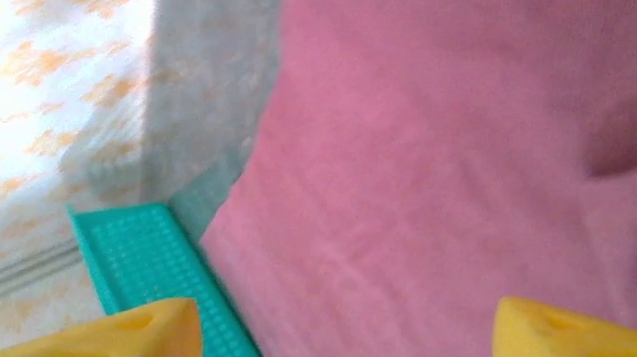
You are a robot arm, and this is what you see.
the red t-shirt seen at (440,117) depth along approach from fingertips: 106mm
the red t-shirt seen at (440,117) left-right offset from the jaws: right 37mm
